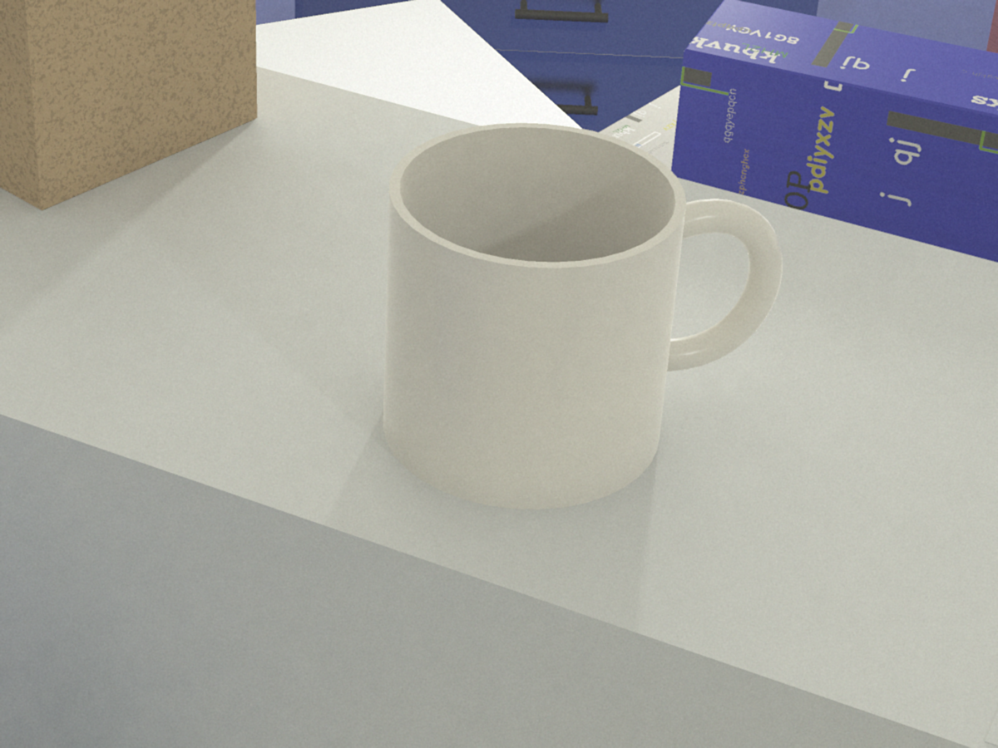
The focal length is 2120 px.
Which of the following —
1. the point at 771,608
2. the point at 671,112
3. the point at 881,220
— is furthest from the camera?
the point at 671,112

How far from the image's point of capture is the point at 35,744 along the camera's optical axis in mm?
706

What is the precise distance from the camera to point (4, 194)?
74.1 cm

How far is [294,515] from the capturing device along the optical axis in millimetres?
598

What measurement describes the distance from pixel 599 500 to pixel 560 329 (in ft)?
0.207

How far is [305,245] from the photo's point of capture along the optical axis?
72.2 cm

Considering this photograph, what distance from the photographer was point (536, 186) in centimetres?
63.9

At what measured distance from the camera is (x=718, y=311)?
701mm

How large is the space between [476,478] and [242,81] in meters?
0.243

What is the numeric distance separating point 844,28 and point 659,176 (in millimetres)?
260

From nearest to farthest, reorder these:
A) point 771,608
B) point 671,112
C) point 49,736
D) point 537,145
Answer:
1. point 771,608
2. point 537,145
3. point 49,736
4. point 671,112

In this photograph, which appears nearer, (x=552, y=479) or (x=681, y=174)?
(x=552, y=479)

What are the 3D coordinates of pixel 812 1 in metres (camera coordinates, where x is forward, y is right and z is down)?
(2.348, 0.347, -0.414)

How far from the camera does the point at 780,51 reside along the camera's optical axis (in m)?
0.820

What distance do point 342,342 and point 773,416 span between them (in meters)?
0.138

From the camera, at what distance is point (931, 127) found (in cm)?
79.5

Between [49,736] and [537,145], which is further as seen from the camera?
[49,736]

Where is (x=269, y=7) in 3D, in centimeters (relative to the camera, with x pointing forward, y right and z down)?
(340.6, -37.0, -58.9)

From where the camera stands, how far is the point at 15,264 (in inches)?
27.64

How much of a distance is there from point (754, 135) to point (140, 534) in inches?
12.46

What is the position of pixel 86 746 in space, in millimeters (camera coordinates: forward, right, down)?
(694, -135, 122)

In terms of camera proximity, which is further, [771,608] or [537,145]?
[537,145]
